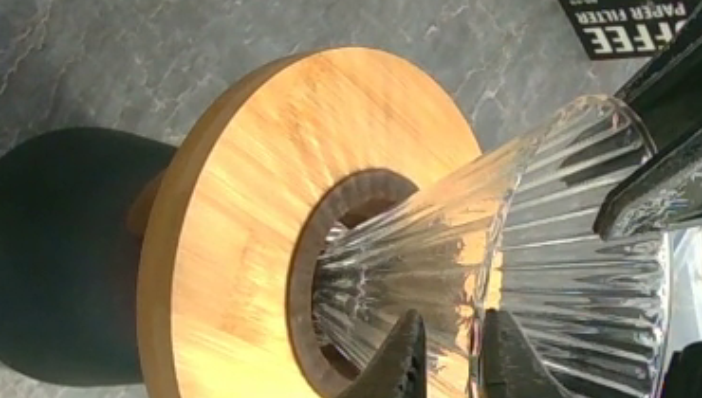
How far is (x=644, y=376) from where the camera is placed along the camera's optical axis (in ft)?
0.66

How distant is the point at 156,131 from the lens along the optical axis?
0.33 m

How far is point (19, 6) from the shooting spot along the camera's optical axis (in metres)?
0.29

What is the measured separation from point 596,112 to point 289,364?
0.09 meters

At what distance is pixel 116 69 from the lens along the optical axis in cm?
31.8

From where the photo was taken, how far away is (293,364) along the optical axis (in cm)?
18.6

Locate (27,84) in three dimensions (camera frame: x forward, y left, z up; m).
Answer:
(0.293, 0.107, 0.038)

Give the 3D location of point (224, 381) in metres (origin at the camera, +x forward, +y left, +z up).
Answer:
(0.173, 0.025, -0.038)

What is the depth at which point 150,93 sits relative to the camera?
1.078 ft

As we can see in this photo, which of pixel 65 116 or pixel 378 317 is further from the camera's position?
pixel 65 116

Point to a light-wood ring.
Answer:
(238, 245)

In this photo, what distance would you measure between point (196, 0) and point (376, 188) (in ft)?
0.56

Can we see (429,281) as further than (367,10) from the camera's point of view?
No

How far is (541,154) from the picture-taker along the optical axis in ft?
0.62

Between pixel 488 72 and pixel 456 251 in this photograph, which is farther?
pixel 488 72

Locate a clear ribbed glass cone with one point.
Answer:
[543, 264]

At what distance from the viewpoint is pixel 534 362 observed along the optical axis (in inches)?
4.41

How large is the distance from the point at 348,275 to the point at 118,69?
0.17 m
